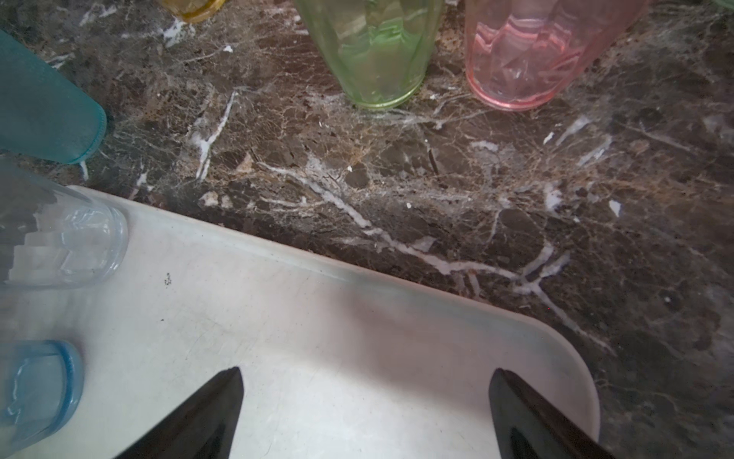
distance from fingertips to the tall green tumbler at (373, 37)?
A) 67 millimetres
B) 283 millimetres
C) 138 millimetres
C
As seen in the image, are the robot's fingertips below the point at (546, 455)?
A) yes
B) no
B
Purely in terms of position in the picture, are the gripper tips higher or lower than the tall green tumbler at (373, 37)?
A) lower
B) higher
A
